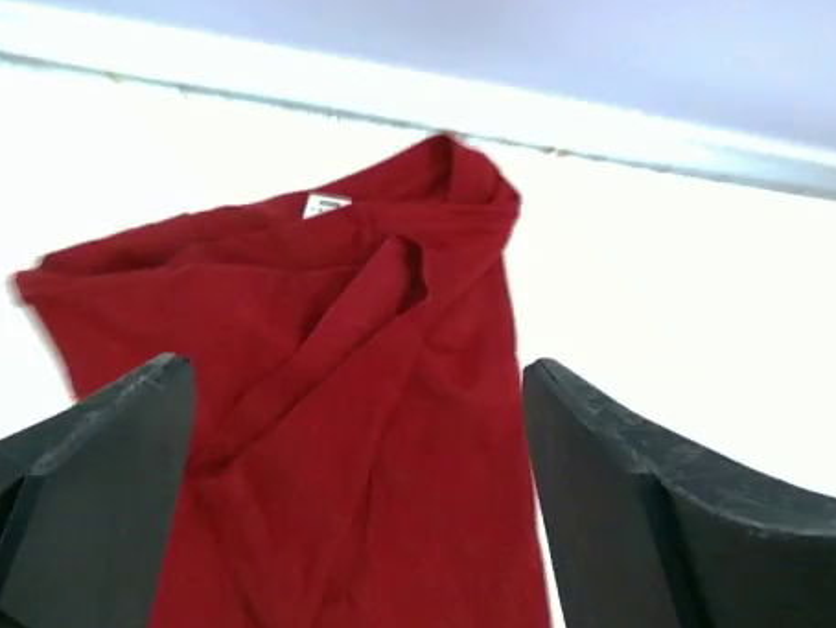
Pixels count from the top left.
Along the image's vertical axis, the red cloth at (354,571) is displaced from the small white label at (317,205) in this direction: down.
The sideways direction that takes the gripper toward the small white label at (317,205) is left.
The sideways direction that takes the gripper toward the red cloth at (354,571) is left.
